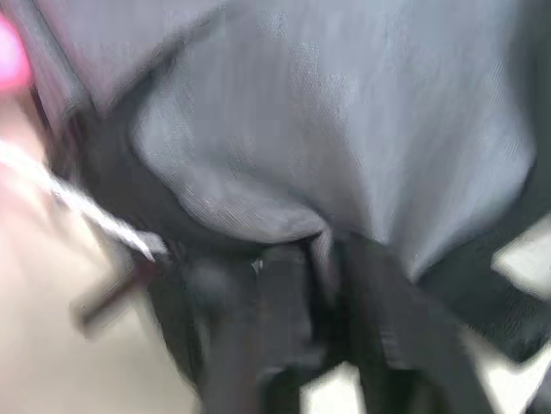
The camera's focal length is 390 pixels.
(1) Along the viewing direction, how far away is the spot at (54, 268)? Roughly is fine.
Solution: 11 centimeters
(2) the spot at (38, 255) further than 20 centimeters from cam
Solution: No
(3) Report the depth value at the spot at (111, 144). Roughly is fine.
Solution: 11 centimeters
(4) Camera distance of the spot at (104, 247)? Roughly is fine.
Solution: 11 centimeters
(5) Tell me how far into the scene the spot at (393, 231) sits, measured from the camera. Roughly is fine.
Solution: 9 centimeters
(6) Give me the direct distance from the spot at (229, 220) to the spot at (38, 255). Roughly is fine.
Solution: 6 centimeters
